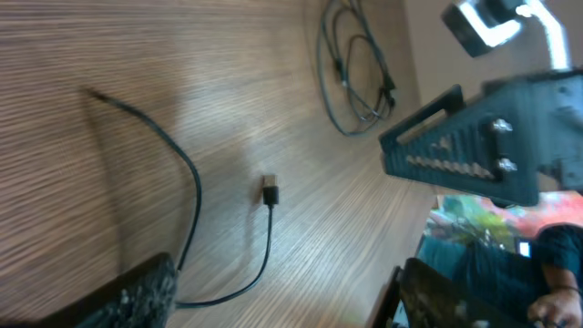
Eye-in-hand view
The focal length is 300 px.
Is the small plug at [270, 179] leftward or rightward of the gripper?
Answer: It's left for the small plug at [270, 179].
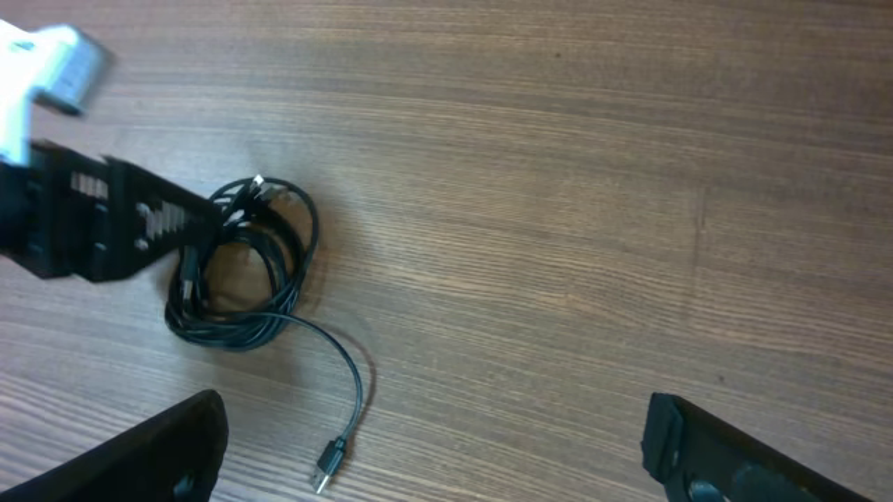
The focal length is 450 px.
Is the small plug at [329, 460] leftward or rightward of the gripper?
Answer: It's left for the small plug at [329, 460].
